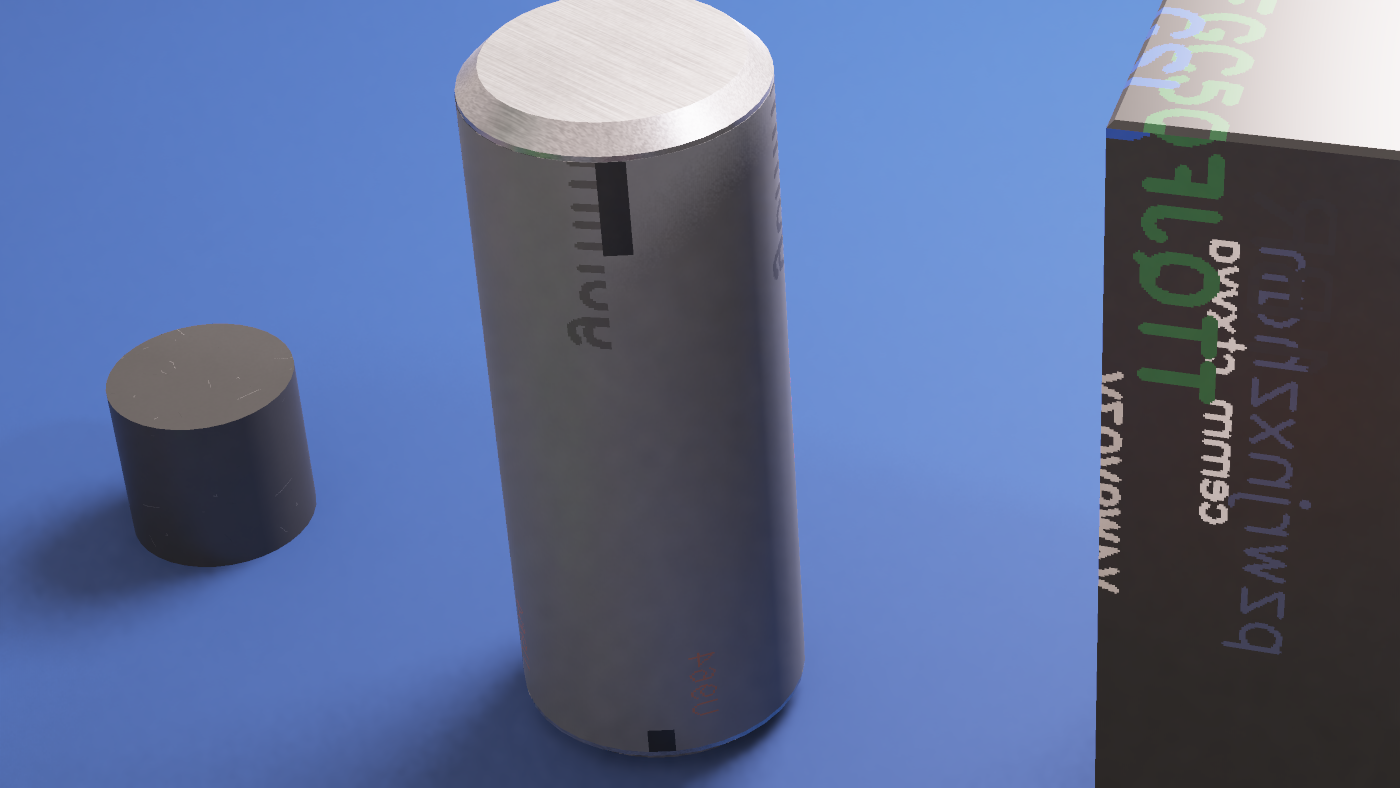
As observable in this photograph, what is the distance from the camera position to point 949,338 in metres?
0.670

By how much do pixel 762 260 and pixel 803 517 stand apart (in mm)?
118

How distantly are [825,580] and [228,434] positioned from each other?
121mm

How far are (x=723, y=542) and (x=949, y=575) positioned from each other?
0.082 m

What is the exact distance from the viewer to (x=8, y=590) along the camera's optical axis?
2.020 ft

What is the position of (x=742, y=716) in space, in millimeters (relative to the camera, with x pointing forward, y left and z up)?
(557, -8, -59)

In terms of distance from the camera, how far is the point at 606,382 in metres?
0.510

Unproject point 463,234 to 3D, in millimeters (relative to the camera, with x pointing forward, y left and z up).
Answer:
(718, 56, 37)

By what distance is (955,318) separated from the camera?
2.219ft

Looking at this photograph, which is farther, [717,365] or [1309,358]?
[717,365]

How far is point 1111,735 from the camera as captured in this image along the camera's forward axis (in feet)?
1.343

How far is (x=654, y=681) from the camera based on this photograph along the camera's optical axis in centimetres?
54.6

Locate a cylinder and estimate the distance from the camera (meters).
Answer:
(212, 444), 0.601 meters

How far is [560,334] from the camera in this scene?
50.7 cm

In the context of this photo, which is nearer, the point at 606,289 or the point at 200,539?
the point at 606,289

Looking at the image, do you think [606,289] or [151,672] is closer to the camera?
[606,289]

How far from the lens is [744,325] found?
51.3 centimetres

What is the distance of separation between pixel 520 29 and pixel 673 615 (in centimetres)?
10.6
